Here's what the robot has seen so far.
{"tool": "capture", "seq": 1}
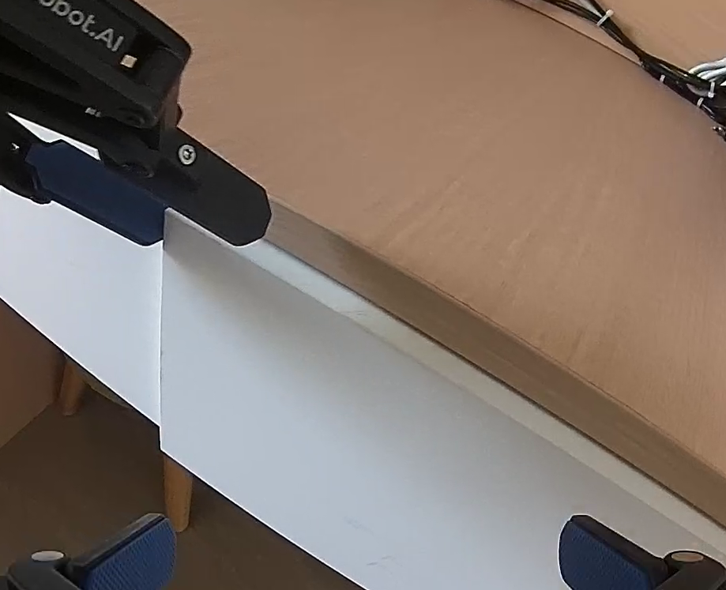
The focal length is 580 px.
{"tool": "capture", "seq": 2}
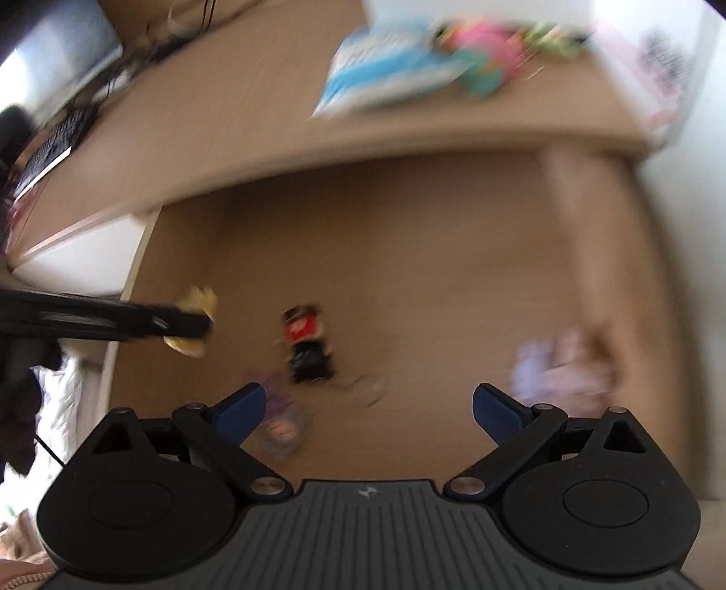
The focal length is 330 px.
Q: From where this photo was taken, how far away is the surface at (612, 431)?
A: 0.070 m
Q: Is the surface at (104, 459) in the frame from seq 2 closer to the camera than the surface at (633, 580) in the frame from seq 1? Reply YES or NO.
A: YES
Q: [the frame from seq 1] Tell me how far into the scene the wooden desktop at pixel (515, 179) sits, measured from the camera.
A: 0.271 m
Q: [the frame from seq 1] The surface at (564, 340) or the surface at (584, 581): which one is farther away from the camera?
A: The surface at (564, 340)
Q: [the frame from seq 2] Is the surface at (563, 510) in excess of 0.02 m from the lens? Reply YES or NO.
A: YES
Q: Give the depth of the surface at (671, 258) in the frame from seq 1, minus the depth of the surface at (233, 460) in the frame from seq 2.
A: 0.202 m
